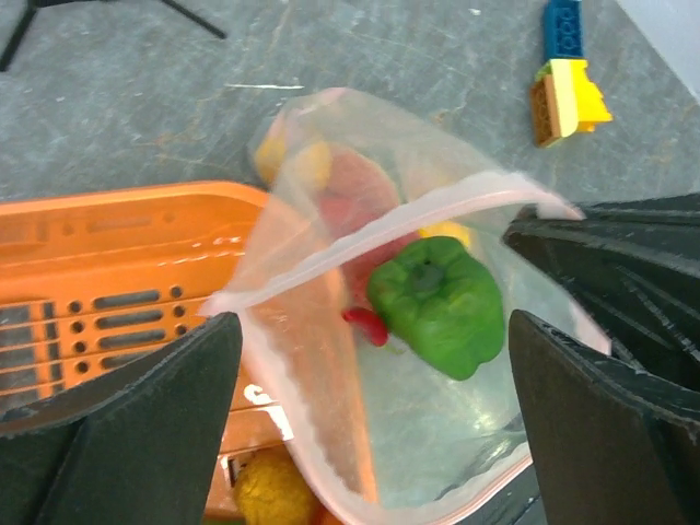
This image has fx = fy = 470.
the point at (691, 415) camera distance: 6.7 cm
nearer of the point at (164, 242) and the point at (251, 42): the point at (164, 242)
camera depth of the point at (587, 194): 47.2 cm
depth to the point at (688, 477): 6.0 cm
